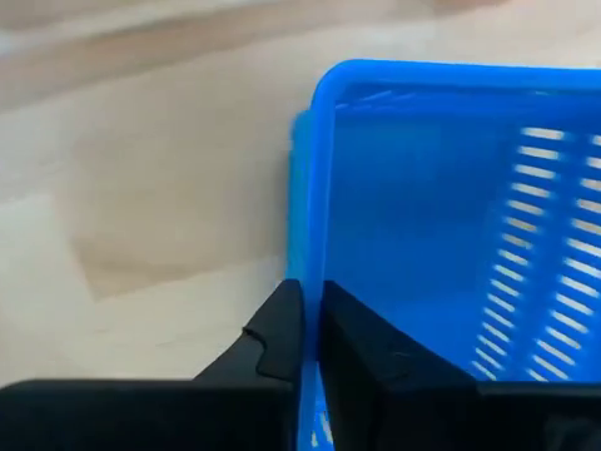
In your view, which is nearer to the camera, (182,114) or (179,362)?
(182,114)

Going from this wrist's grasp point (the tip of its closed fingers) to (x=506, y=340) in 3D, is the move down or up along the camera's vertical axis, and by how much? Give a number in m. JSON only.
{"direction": "down", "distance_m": 0.031}

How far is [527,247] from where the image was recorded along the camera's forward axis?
0.572 feet

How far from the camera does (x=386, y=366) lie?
0.063 metres

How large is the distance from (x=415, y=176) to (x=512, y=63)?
0.182ft

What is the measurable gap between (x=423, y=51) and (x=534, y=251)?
9.3 cm

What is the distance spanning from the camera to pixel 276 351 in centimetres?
6.6

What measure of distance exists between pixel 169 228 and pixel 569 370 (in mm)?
165

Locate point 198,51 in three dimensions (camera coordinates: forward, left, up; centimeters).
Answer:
(13.5, 3.5, 5.9)

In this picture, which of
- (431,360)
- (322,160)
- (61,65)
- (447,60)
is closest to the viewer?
(431,360)

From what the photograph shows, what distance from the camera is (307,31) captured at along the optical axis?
0.141 metres

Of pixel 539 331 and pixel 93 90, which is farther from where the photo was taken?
pixel 539 331

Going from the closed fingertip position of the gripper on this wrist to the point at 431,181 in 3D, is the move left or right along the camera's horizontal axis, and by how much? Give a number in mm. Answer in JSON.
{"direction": "right", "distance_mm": 50}

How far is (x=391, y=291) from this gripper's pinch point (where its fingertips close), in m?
0.084

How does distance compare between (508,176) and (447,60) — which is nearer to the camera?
(447,60)

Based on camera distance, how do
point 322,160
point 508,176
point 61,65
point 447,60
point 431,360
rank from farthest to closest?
1. point 508,176
2. point 447,60
3. point 61,65
4. point 322,160
5. point 431,360

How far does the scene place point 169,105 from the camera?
140 millimetres

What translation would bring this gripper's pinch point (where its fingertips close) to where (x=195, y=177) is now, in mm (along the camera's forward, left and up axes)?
(41, 43, 38)

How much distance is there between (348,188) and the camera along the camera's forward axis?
0.541 feet

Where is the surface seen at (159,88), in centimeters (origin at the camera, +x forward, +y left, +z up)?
(13.7, 4.9, 4.7)

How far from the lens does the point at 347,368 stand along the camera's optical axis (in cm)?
7.3

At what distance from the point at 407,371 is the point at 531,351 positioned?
0.143m

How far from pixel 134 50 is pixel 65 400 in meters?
0.128

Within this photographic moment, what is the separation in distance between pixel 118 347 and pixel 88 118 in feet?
0.318

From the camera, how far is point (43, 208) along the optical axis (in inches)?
5.65

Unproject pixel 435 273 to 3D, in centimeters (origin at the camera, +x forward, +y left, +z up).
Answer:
(18.6, -6.1, -2.2)

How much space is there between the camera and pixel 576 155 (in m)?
0.156
